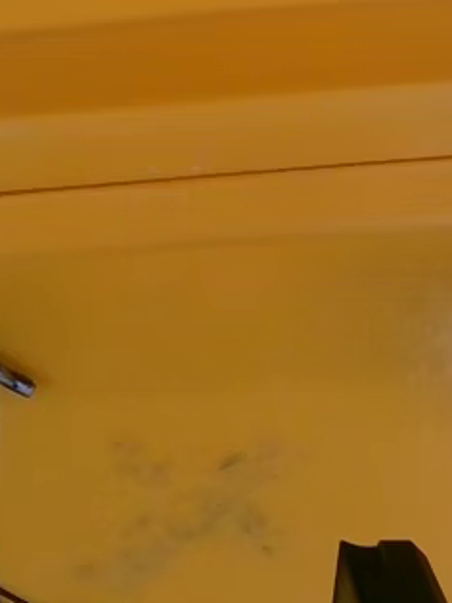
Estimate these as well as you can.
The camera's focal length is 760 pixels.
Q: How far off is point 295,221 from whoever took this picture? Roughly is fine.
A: 15 centimeters
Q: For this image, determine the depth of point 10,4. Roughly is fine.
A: 19 centimeters
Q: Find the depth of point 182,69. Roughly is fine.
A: 16 centimeters
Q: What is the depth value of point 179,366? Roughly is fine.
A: 25 centimeters
